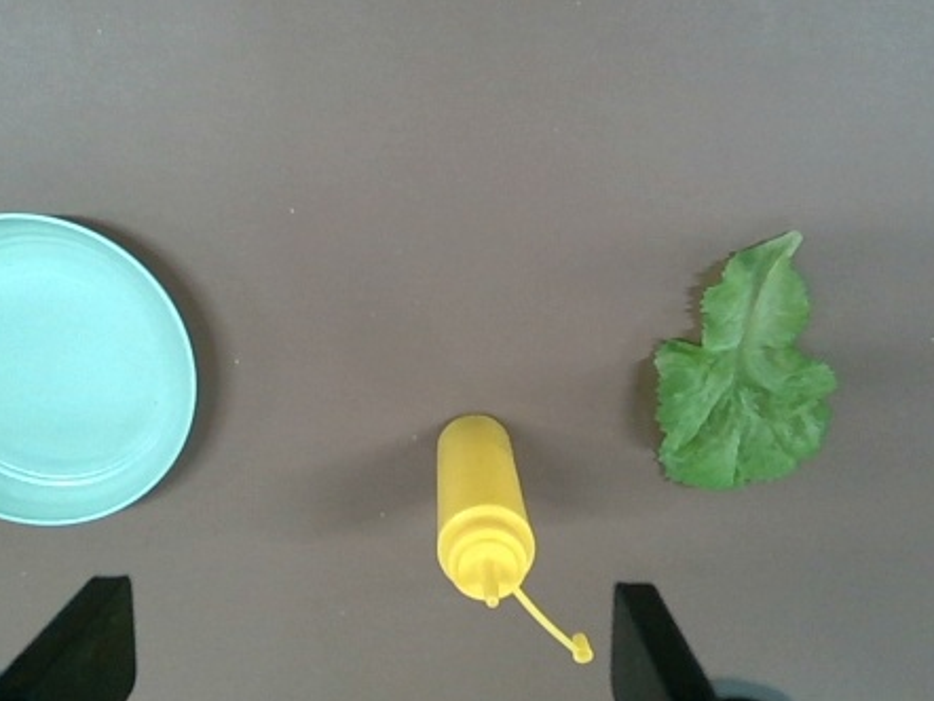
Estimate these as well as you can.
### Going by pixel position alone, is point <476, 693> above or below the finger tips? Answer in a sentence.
Point <476, 693> appears below the finger tips in the shot.

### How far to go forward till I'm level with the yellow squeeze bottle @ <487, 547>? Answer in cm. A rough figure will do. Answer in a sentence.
The yellow squeeze bottle @ <487, 547> is 21 cm ahead.

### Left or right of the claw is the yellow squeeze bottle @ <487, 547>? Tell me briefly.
My answer: right.

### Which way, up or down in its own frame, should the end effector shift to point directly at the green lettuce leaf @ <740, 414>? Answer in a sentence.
For pointing at the green lettuce leaf @ <740, 414>, the required vertical shift in the tool frame is down.

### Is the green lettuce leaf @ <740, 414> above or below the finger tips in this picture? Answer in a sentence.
In the picture, the green lettuce leaf @ <740, 414> is above the finger tips.

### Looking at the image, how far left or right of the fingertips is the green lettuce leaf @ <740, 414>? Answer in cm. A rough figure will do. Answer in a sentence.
My estimate is 21 cm right.

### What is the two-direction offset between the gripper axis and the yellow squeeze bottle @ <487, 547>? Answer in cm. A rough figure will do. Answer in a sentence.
The alignment correction needed for the yellow squeeze bottle @ <487, 547> in the gripper's own frame is 4 cm right and 8 cm down.

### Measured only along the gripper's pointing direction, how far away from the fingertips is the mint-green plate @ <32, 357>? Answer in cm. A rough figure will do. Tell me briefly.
Close to 35 cm.

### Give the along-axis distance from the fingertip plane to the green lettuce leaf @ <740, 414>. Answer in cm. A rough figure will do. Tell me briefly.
35 cm more.

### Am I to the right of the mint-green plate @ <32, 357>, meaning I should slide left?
Yes.

